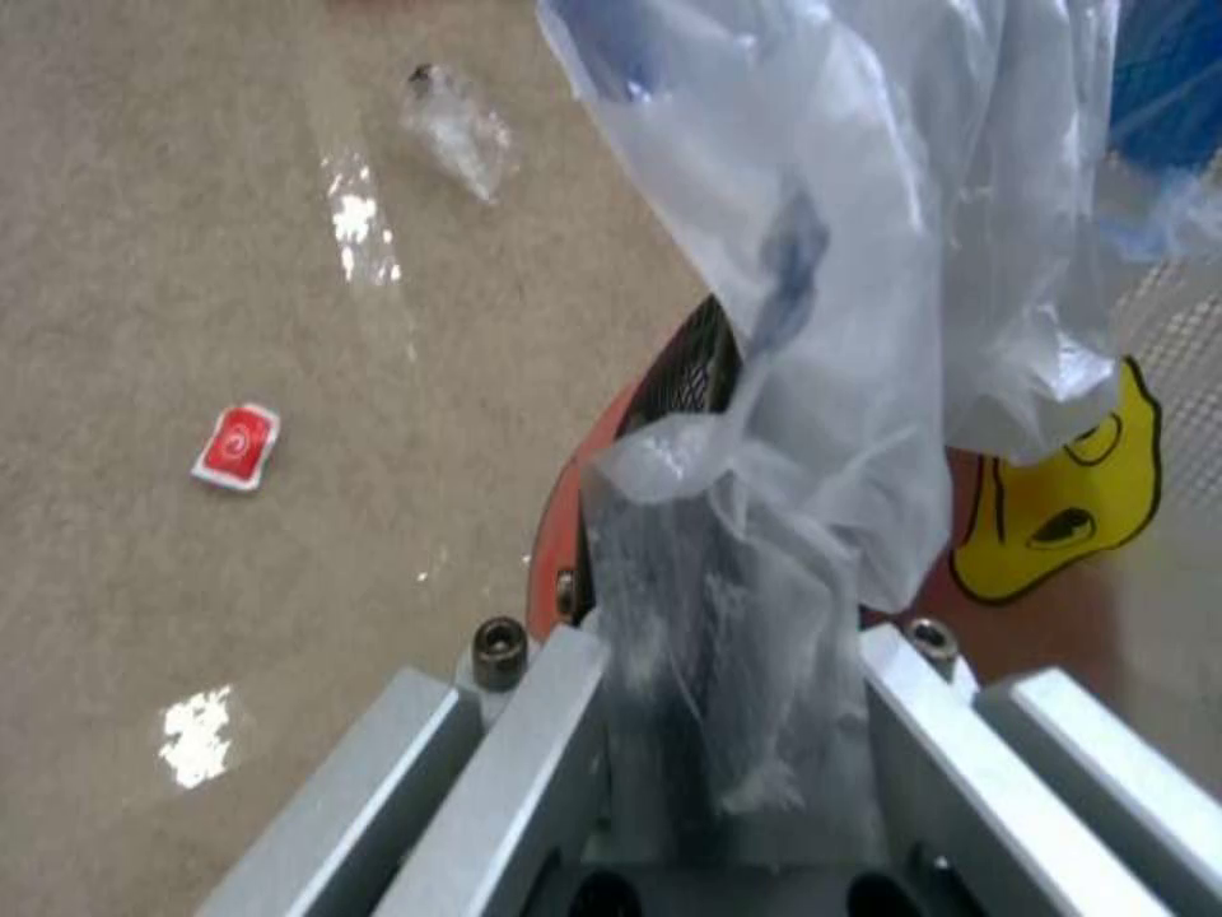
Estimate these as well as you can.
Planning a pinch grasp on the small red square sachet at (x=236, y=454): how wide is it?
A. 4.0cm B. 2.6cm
A.
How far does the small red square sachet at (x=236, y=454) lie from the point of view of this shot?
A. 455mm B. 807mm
A.
